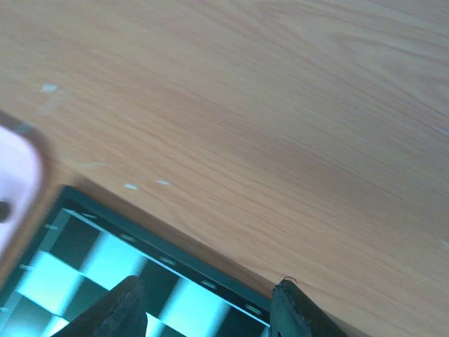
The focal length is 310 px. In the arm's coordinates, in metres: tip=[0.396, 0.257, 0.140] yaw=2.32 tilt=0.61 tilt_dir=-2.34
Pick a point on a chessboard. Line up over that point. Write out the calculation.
Chessboard: at (208, 326)
Where the gripper would land: (218, 262)
Offset right in the picture ≈ -0.006 m
Offset up in the picture ≈ -0.040 m
Picture right, in the arm's axes = (cos(yaw), sin(yaw)) = (cos(2.32), sin(2.32)) = (-0.681, 0.732)
Picture up, in the arm's axes = (-sin(yaw), cos(yaw)) = (-0.732, -0.681)
Move = offset right × picture right + offset up × picture up = -0.006 × (-0.681, 0.732) + (-0.040) × (-0.732, -0.681) = (0.033, 0.023) m
New position = tip + move = (0.396, 0.257) + (0.033, 0.023) = (0.429, 0.280) m
Distance to move = √(0.033² + 0.023²) = 0.040 m
Lined up to begin with (within 0.02 m)? 0.040 ≥ 0.02, so no
